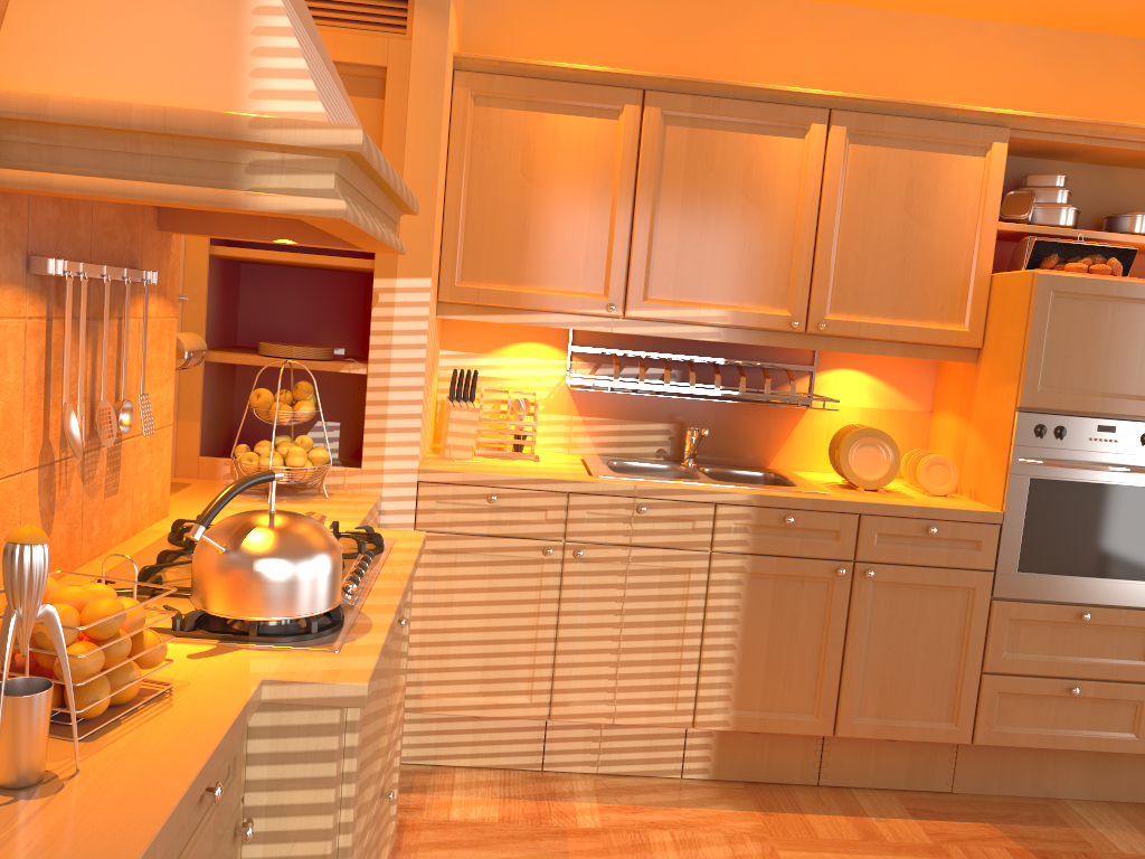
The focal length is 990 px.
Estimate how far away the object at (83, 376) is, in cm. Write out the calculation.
Endpoints: (83, 272), (81, 458)
Real span ≈ 32.6 cm
Span in pixels = sqrt((83 - 81)^2 + (458 - 272)^2) = 186 px
Distance from the camera = focal length * real span / span in pixels = 990 * 32.6 / 186 = 173.5 cm
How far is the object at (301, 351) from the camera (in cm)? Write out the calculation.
Endpoints: (258, 349), (343, 355)
Real span ≈ 26.1 cm
Span in pixels = sqrt((343 - 258)^2 + (355 - 349)^2) = 85 px
Distance from the camera = focal length * real span / span in pixels = 990 * 26.1 / 85 = 304.0 cm
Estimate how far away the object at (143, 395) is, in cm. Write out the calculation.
Endpoints: (144, 281), (150, 436)
Real span ≈ 31.9 cm
Span in pixels = sqrt((150 - 144)^2 + (436 - 281)^2) = 155 px
Distance from the camera = focal length * real span / span in pixels = 990 * 31.9 / 155 = 203.7 cm
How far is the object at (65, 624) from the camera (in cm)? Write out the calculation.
Endpoints: (32, 632), (79, 632)
Real span ≈ 5.6 cm
Span in pixels = 79 - 32 = 47 px
Distance from the camera = focal length * real span / span in pixels = 990 * 5.6 / 47 = 118.0 cm
